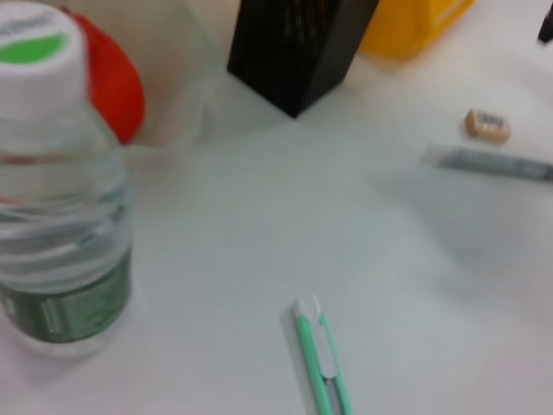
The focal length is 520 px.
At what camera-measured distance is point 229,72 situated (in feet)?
1.336

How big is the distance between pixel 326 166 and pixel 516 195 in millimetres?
146

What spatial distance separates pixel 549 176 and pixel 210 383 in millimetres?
303

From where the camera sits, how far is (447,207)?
14.67 inches

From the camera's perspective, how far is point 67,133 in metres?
0.172

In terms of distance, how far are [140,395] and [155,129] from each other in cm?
16.9

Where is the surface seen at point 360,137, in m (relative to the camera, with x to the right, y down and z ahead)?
(0.068, -0.054, 0.396)

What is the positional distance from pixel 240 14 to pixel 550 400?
31.5 cm

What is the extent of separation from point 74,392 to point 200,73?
19.8cm

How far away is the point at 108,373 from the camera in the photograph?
264 mm

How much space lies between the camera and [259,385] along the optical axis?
276 mm

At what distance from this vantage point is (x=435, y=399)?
0.291m

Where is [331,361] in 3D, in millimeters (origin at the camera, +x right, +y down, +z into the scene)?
(33, 83, 287)

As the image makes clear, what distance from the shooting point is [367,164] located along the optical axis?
0.382 meters

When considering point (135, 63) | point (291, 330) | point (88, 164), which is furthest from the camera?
point (135, 63)

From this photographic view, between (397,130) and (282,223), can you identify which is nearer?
(282,223)

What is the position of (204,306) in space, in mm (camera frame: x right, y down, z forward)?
(-37, 54, 294)

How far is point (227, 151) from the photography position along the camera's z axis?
14.21 inches

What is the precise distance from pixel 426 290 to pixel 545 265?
0.096 m

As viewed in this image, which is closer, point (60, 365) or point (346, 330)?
point (60, 365)

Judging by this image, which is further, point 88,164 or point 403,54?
point 403,54

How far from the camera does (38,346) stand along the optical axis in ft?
0.837

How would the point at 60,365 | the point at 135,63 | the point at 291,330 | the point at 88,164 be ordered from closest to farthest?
the point at 88,164
the point at 60,365
the point at 291,330
the point at 135,63
